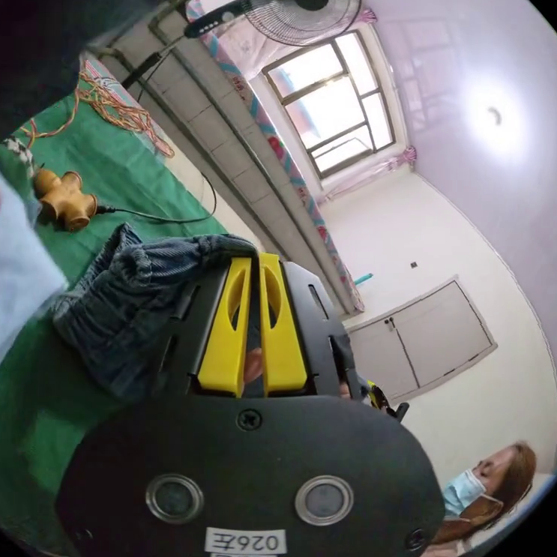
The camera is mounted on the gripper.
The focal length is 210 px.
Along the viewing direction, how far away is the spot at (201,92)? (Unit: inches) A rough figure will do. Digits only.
36
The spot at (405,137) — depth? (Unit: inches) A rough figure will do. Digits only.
146
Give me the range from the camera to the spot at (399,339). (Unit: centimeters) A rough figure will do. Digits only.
294
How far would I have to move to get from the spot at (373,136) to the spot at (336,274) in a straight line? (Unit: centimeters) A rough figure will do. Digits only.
355
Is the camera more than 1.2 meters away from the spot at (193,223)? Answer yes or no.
no
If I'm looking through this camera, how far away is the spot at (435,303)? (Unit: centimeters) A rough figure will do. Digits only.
287
